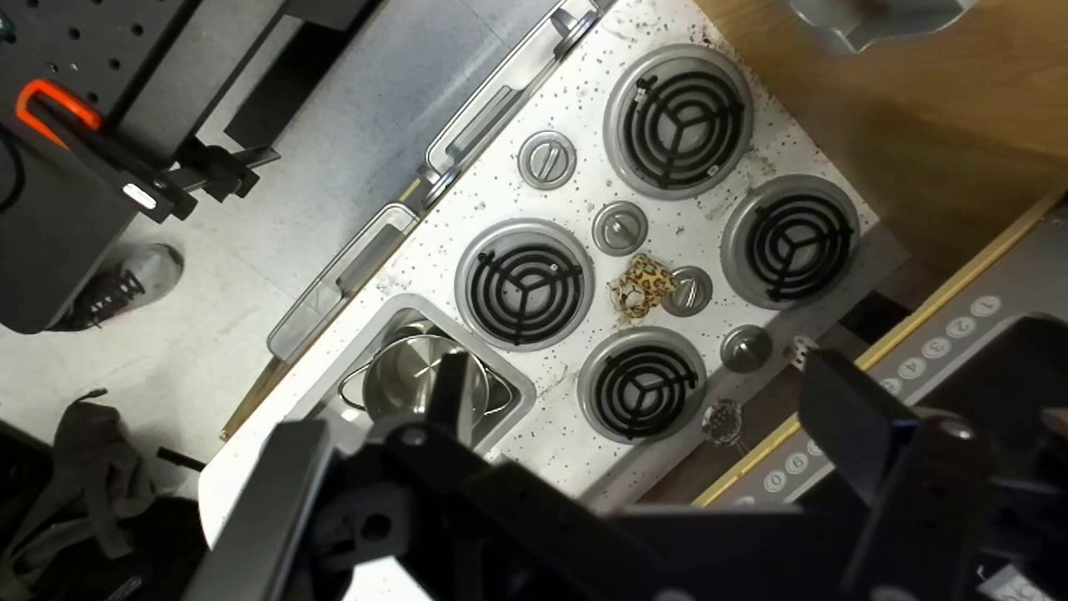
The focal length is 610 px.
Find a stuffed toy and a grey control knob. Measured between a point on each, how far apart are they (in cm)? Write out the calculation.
Stuffed toy: at (640, 286), depth ≈ 59.8 cm
Grey control knob: at (692, 292), depth ≈ 60.2 cm
Gap across the image ≈ 5.3 cm
Depth gap = 60.2 − 59.8 = 0.4 cm
Straight-line distance = √(gap across the image² + depth gap²) = √(5.3² + 0.4²) = 5.3 cm
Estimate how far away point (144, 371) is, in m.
1.183
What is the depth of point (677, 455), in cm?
67.2
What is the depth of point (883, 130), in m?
0.453
